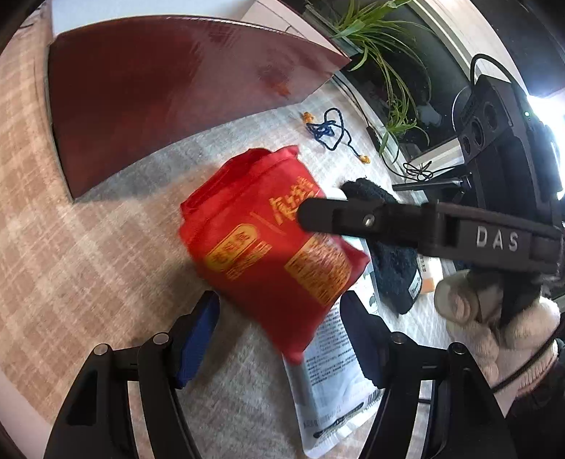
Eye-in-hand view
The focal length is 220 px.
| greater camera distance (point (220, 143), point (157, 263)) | Point (220, 143) |
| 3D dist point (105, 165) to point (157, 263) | 2.7 in |
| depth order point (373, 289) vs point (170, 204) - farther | Point (373, 289) |
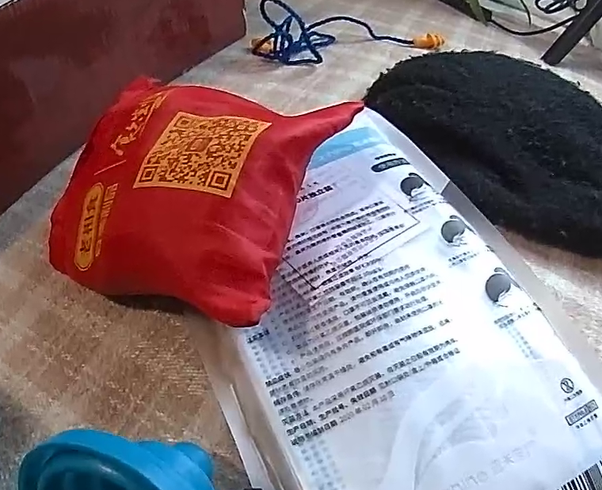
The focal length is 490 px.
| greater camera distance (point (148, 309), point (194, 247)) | Point (148, 309) |
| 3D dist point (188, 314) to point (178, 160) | 2.4 in |
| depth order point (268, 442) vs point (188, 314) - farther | Point (188, 314) |
